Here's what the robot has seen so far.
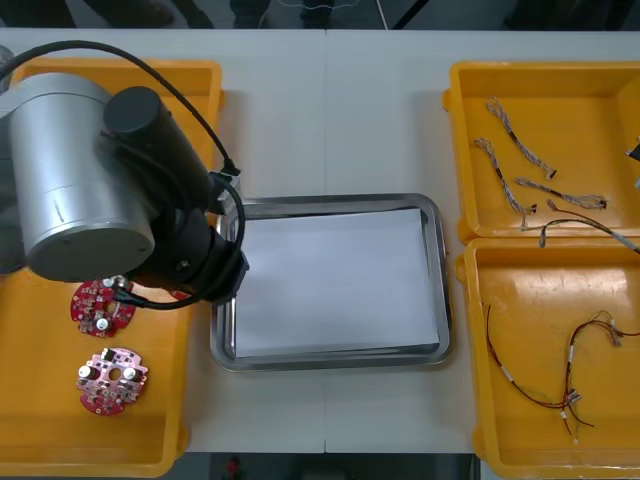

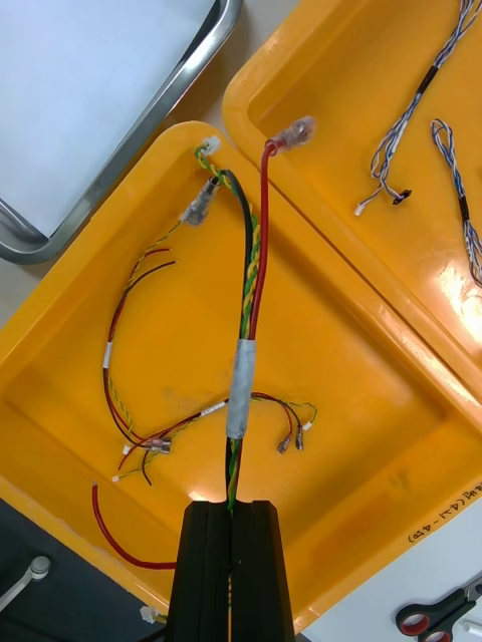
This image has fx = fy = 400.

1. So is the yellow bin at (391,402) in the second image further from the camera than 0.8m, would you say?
no
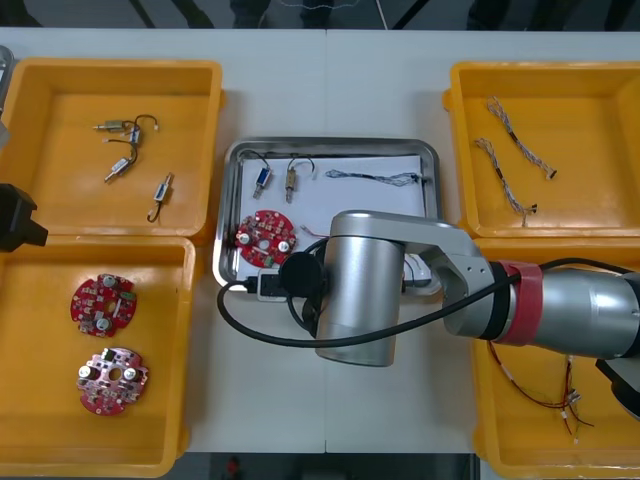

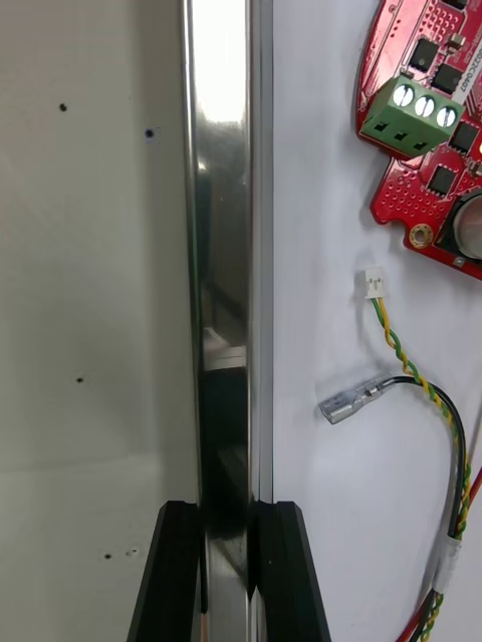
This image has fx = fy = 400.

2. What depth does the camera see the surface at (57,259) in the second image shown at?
approximately 0.322m
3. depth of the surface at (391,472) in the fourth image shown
approximately 0.142m
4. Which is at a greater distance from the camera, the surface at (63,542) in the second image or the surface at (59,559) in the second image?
the surface at (59,559) in the second image
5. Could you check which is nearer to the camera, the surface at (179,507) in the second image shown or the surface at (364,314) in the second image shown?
the surface at (364,314) in the second image shown
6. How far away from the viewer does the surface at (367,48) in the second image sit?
approximately 0.277m
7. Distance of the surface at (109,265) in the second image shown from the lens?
approximately 0.305m
